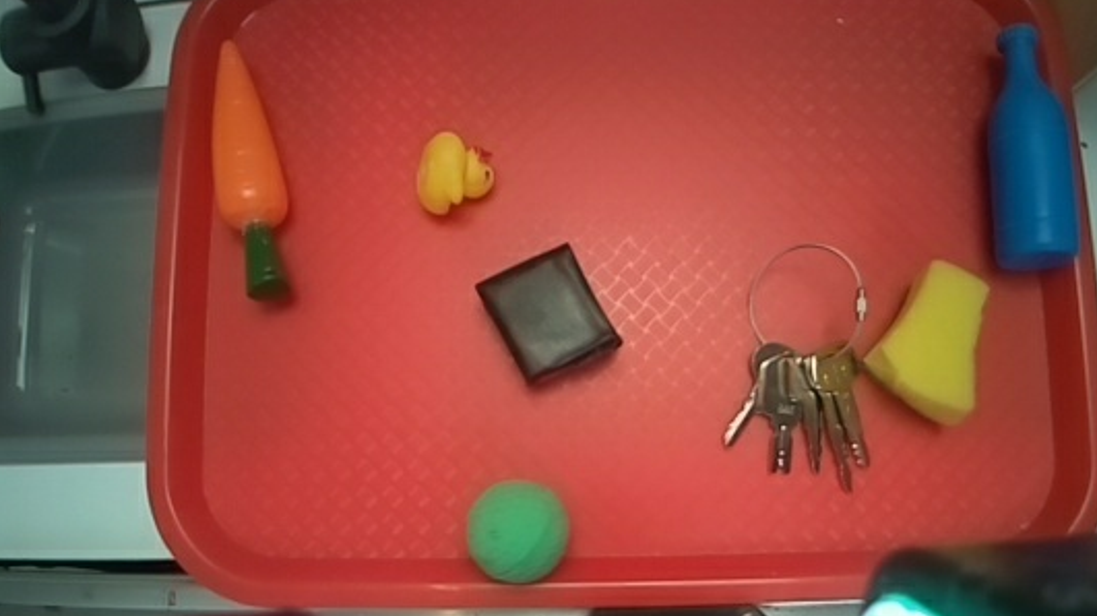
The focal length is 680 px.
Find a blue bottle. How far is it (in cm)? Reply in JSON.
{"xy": [1031, 151], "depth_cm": 29.3}
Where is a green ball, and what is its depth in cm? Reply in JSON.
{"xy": [517, 530], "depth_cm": 26.8}
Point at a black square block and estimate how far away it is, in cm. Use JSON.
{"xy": [546, 313], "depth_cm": 27.8}
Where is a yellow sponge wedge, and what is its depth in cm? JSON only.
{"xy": [932, 337], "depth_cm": 29.3}
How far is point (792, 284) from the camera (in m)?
0.307
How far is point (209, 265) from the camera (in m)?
0.296
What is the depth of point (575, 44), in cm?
31.5
